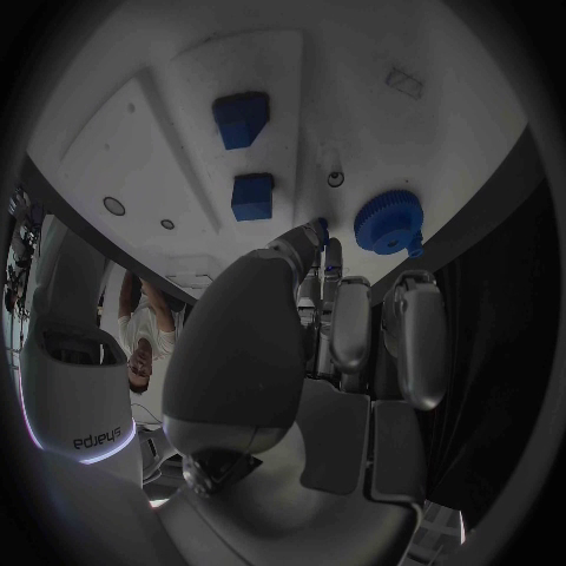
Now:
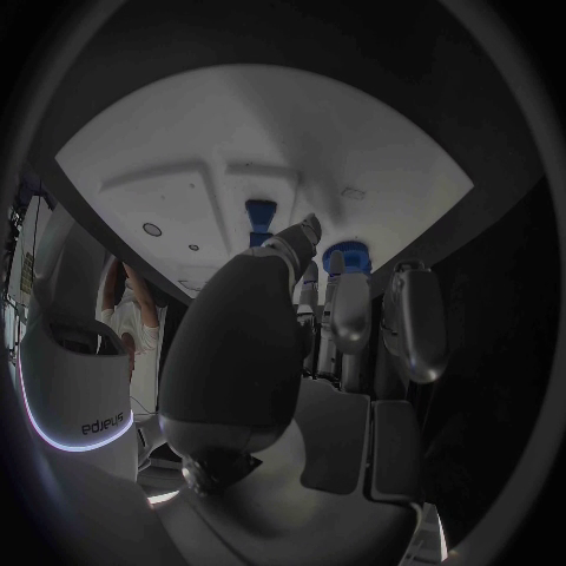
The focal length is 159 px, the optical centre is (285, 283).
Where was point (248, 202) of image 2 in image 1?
[216, 104]
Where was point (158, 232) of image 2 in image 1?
[122, 210]
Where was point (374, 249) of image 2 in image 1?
[428, 205]
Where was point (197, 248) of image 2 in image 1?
[172, 225]
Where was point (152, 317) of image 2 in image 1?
[168, 322]
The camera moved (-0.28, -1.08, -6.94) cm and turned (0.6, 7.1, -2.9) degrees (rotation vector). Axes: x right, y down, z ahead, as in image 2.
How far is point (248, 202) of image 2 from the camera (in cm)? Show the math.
Match in image 1: (216, 104)
Lens distortion: too large to triangulate
Depth by eye ≈ 11.2 cm
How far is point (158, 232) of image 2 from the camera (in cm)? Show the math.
Match in image 1: (122, 210)
Lens distortion: too large to triangulate
Depth by eye ≈ 13.5 cm
